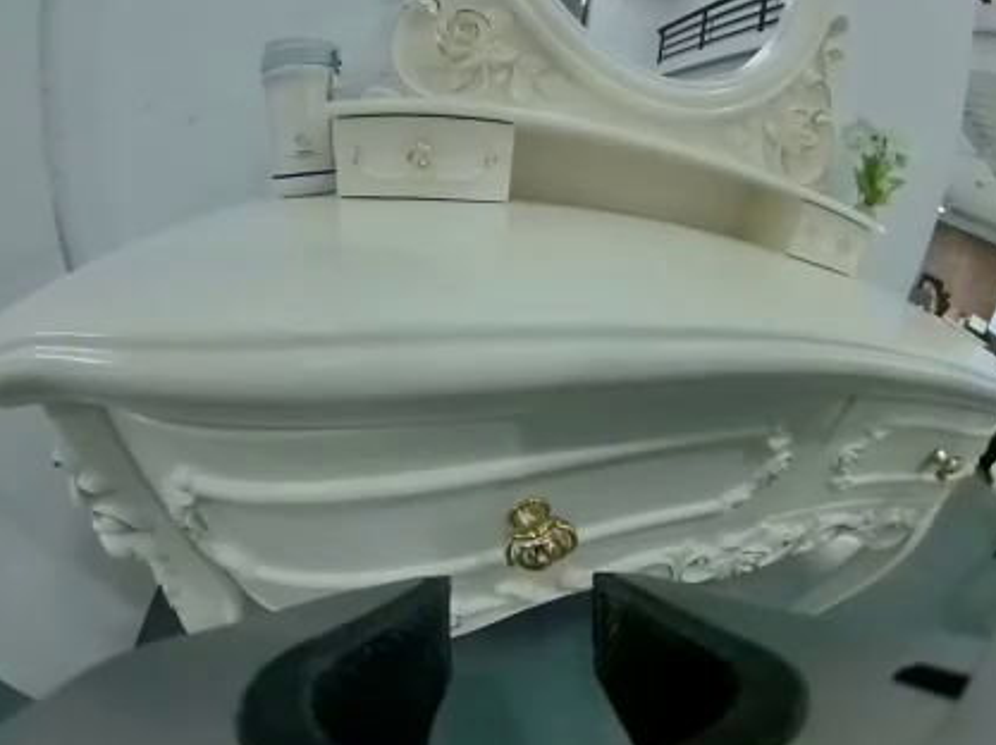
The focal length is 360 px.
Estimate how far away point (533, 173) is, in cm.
37.1
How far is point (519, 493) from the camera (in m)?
0.144
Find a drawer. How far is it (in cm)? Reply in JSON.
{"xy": [388, 154], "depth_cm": 28.8}
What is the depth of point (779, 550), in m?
0.266
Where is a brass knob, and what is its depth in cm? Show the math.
Pixel: (543, 540)
Opposite edges: (508, 513), (556, 560)
Apparent span = sqrt((556 - 508)^2 + (560 - 513)^2) = 67 px
True span ≈ 2.9 cm
Depth = focal length * true span / apparent span = 360 * 2.9 / 67 = 15.6 cm
